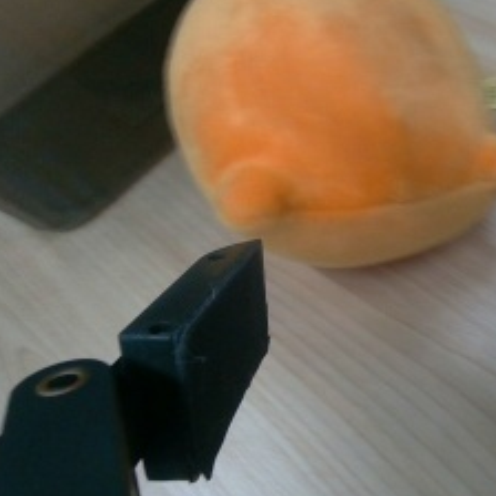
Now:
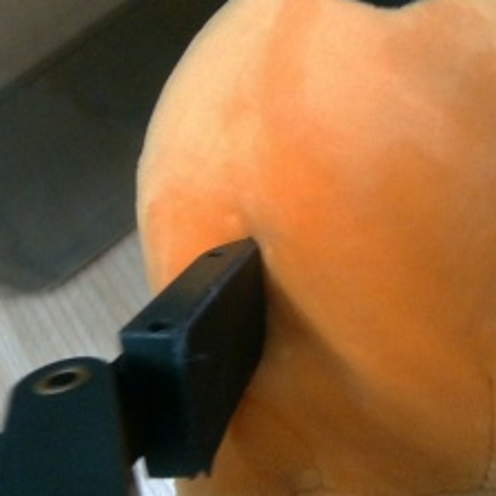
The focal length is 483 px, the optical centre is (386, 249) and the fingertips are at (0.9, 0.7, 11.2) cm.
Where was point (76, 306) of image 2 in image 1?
[107, 235]
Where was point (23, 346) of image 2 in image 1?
[69, 266]
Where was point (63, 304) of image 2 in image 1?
[96, 235]
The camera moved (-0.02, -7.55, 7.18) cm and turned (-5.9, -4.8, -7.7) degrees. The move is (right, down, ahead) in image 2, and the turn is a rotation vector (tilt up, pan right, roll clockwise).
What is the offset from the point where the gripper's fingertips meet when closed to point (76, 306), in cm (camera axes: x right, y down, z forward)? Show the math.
In image 1: (107, 235)
Lens distortion: small
Corrected for the turn = (107, 235) rotated by (5.9, 4.8, 7.7) degrees = (163, 153)
Disparity in y = 153 - 306 = -153 px
Pixels from centre = 153 - 249 = -96 px
Depth = (focal length · move down - pixels from centre · move ahead) / disparity = (483 · (-7.55) - (-96) · 7.18) / (-153) = (-3646.65 - (-689.28)) / (-153) = -2957.37 / (-153) = 19.3 cm
Right of the camera = (x - centre x) · depth / focal length = (76 - 386) · 19.3 / 483 = -12.4 cm
Down from the camera = (y - centre y) · depth / focal length = (306 - 249) · 19.3 / 483 = 2.3 cm
From the fingertips = (right, down, depth) - fingertips = (-12.4, 2.3, 19.3) - (0.9, 0.7, 11.2) = (-13.3, 1.6, 8.1) cm
Is that point where the fingertips would close? no
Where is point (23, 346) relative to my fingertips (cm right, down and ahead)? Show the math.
In image 1: (69, 266)
Lens distortion: small
Corrected for the turn = (69, 266) rotated by (5.9, 4.8, 7.7) degrees = (126, 178)
Disparity in y = 178 - 346 = -168 px
Pixels from centre = 178 - 249 = -71 px
Depth = (focal length · move down - pixels from centre · move ahead) / disparity = (483 · (-7.55) - (-71) · 7.18) / (-168) = (-3646.65 - (-509.78)) / (-168) = -3136.87 / (-168) = 18.7 cm
Right of the camera ≈ -14.2 cm
Down from the camera ≈ 3.8 cm
From the fingertips = (right, down, depth) - fingertips = (-14.2, 3.8, 18.7) - (0.9, 0.7, 11.2) = (-15.1, 3.1, 7.5) cm
Is that point where the fingertips would close? no
